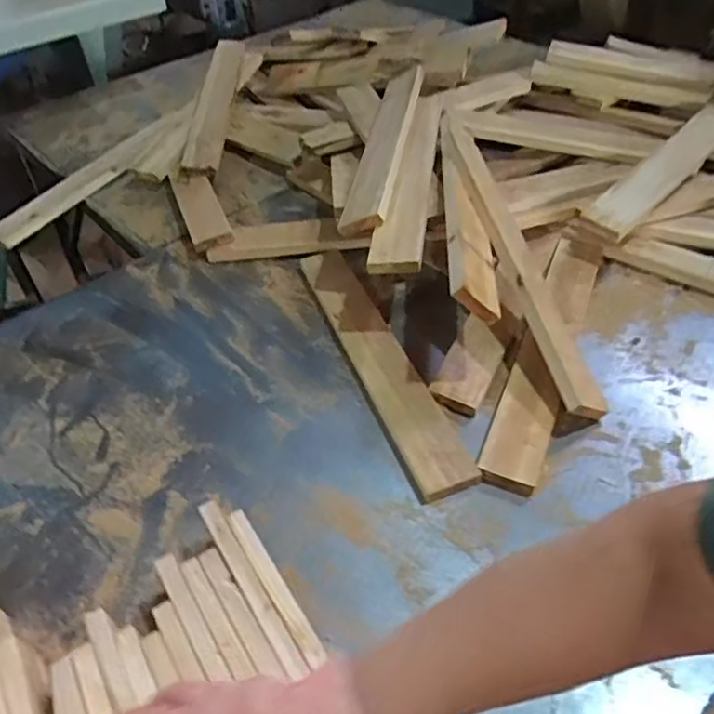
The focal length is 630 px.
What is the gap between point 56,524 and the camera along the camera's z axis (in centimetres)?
75.4

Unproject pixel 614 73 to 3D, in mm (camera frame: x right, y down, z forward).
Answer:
(572, -628, 1394)

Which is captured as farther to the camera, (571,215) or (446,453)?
(571,215)

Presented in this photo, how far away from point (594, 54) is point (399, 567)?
127.5 cm

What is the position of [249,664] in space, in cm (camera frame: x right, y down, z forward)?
(-9.4, 26.9, 55.1)

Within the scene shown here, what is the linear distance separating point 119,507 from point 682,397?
745 mm

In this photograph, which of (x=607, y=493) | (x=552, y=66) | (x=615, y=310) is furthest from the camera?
(x=552, y=66)

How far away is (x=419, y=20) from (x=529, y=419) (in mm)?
2100

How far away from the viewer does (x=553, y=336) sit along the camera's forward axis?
2.732 feet

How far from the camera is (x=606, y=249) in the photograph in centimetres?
105.7

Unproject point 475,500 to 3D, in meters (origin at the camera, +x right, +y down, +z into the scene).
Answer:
(0.139, 0.169, 0.739)

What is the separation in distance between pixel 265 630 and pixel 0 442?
509 mm

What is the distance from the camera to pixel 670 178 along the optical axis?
1164mm

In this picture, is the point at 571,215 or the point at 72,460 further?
the point at 571,215

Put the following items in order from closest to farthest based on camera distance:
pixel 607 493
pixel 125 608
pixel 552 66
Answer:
pixel 125 608 < pixel 607 493 < pixel 552 66

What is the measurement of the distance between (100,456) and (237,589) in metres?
0.325

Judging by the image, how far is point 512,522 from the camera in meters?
0.721

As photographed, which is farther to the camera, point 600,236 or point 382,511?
point 600,236

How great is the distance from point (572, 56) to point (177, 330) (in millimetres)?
1124

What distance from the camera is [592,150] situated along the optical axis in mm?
1229

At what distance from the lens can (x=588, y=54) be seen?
1427 mm

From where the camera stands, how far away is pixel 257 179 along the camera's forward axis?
1320 mm

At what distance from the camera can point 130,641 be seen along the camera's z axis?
0.577 metres
